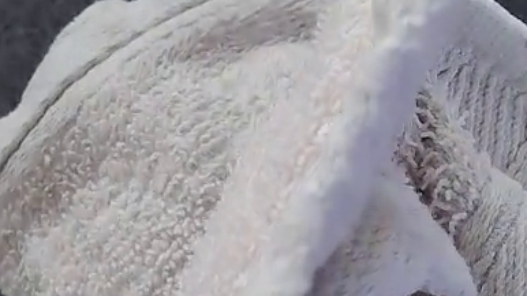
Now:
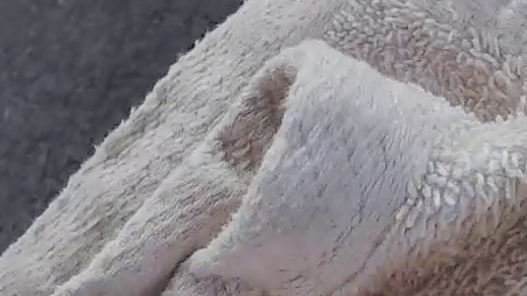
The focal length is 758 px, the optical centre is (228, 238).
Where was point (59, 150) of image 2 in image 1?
out of view
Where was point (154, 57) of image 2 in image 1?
out of view
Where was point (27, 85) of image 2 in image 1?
out of view
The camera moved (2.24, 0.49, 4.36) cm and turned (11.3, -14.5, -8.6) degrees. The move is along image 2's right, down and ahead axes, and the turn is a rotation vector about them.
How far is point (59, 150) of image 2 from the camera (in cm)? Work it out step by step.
Same point in image 1: out of view, so can't triangulate
Estimated depth ≈ 20.2 cm
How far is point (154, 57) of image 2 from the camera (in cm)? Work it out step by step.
Same point in image 1: out of view, so can't triangulate
Estimated depth ≈ 19.9 cm
